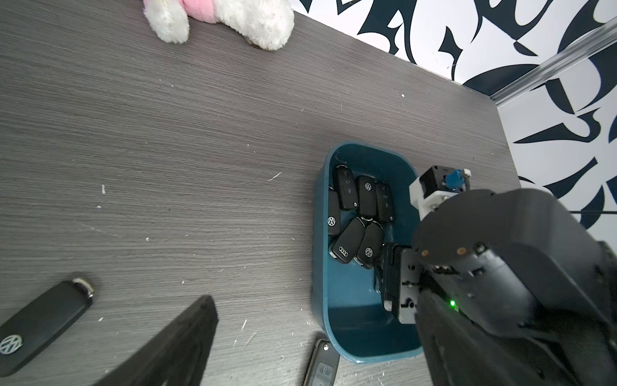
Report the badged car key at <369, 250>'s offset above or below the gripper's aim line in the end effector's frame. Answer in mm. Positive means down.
131
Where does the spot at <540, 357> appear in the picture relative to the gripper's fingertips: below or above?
below
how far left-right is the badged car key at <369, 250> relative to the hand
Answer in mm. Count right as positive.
84
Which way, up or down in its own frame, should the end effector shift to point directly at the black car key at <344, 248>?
down
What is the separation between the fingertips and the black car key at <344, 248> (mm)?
208
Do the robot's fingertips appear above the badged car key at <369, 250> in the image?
no
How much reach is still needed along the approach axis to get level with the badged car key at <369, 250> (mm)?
180
